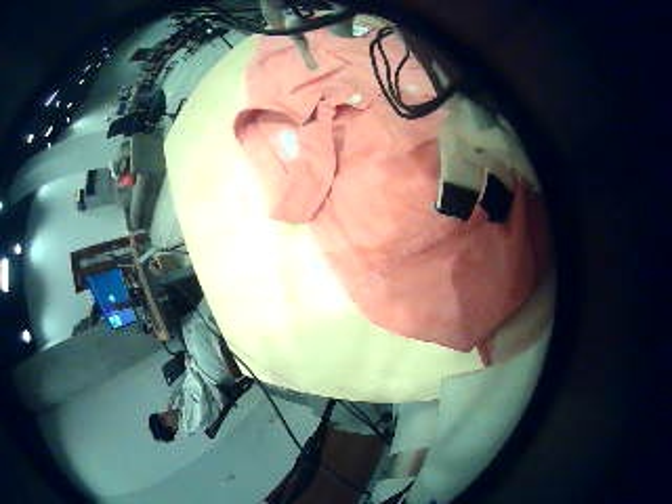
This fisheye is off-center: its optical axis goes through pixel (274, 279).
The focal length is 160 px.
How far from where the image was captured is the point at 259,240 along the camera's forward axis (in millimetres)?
219

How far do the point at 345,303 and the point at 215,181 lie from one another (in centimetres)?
28.0

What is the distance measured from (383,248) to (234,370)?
125.7 centimetres

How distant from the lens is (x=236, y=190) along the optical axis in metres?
0.216

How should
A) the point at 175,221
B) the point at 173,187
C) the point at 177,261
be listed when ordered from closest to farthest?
the point at 173,187
the point at 175,221
the point at 177,261

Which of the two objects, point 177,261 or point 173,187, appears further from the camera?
point 177,261

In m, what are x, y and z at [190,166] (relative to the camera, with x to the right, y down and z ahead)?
(-0.186, -0.248, 0.272)

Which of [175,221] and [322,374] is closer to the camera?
[322,374]

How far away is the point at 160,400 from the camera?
1.306 metres

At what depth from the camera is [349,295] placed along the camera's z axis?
0.165 m

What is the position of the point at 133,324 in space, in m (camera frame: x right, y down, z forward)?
(-1.732, 0.555, 1.466)

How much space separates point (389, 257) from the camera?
130 millimetres

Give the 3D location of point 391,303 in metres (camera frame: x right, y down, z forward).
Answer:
(0.120, 0.025, 0.137)

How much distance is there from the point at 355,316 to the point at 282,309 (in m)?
0.106

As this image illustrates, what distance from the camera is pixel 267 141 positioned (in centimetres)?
16.0

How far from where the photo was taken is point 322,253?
0.170 meters

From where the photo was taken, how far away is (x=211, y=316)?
1.034 meters

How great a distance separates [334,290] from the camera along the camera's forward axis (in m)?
0.175

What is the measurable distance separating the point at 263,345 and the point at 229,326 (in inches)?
4.01

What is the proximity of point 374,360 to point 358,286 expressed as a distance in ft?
0.337

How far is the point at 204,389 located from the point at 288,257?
1172 millimetres

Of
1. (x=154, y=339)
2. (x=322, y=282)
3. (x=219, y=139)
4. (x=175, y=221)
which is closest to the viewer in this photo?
(x=322, y=282)

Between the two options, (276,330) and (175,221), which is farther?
(175,221)
